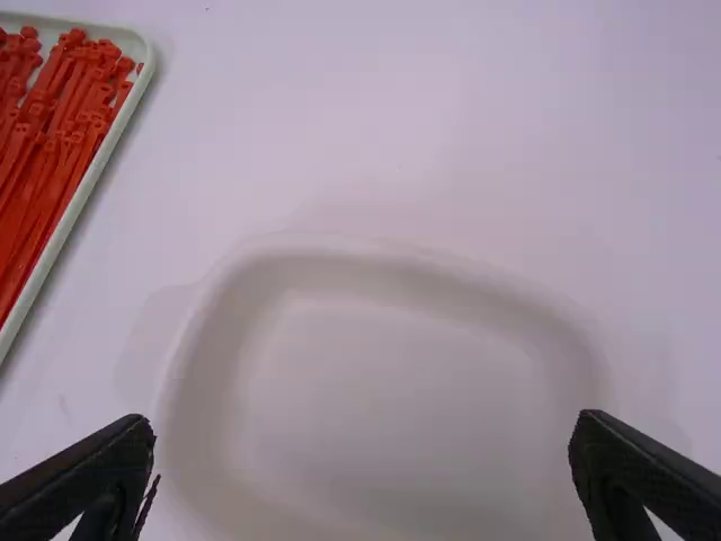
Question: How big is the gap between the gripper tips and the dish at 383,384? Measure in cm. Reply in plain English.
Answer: From the end effector fingertips to the dish at 383,384 it is 12.7 cm.

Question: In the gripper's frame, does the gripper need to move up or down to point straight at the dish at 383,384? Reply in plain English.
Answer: To aim directly at the dish at 383,384, the end effector must shift, in its own frame, down.

